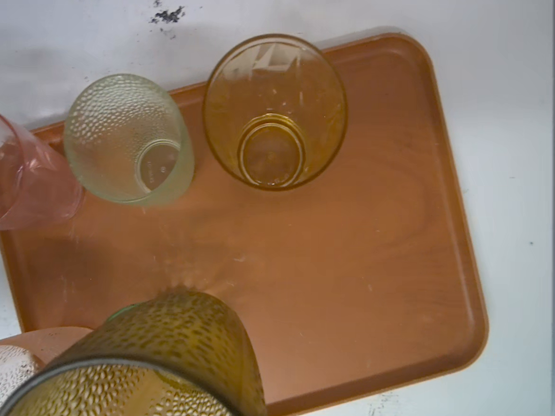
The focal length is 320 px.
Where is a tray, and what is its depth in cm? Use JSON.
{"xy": [352, 269], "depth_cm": 27.5}
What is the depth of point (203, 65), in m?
0.274
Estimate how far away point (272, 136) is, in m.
0.271
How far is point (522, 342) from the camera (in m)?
0.281
